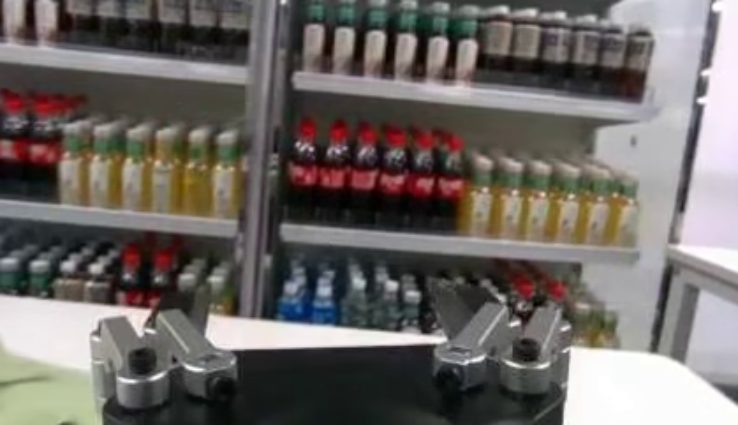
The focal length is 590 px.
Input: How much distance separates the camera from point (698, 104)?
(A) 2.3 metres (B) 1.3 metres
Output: B
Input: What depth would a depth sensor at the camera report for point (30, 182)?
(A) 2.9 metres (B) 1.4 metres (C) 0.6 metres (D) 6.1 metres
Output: B
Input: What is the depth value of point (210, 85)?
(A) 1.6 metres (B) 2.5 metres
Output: A
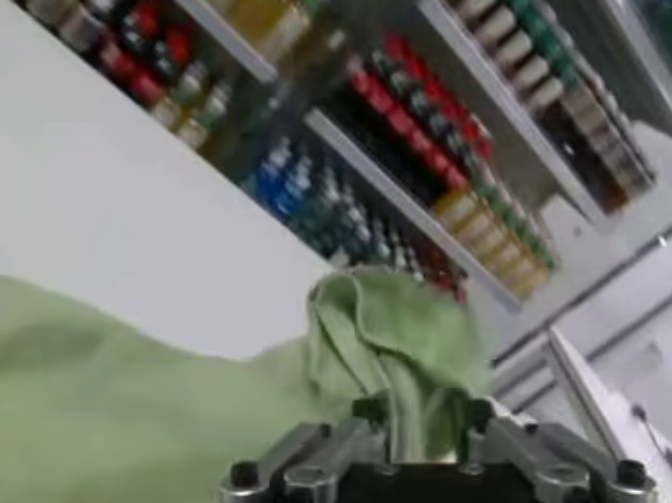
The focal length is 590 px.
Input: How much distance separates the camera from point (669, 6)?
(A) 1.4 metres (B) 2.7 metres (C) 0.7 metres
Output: A
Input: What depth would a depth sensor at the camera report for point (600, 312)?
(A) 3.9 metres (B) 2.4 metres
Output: B
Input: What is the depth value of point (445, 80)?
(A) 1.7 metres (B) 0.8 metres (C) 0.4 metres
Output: A
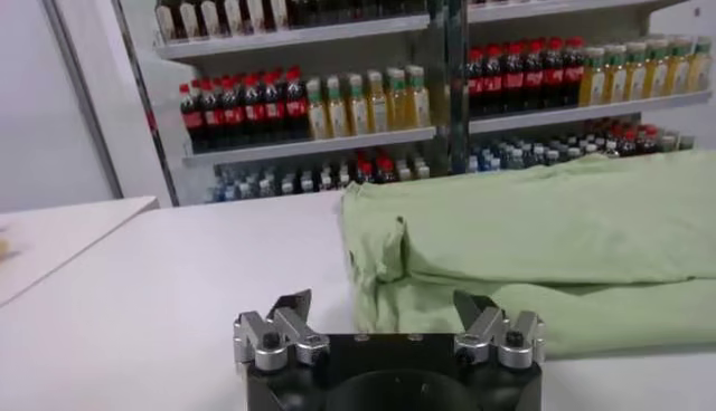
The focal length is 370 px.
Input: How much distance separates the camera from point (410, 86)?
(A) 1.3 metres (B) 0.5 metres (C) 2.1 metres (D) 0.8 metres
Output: A
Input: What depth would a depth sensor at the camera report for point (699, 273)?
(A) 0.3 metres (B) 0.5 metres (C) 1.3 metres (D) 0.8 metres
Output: A
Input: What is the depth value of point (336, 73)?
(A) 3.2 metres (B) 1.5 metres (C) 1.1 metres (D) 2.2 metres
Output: B
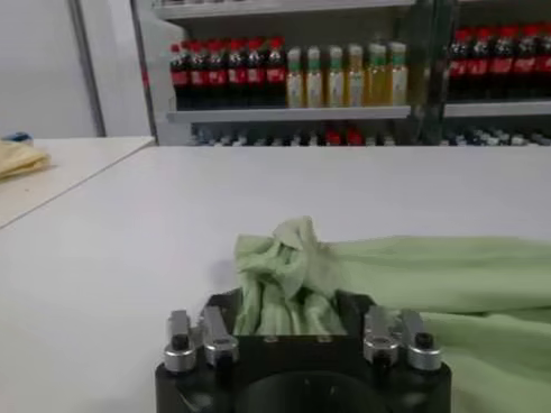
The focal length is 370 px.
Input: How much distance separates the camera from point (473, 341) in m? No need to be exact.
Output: 0.2 metres
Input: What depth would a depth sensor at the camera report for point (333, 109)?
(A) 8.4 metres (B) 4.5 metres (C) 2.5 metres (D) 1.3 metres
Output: D
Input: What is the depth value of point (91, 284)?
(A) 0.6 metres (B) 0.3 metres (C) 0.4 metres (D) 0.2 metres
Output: B
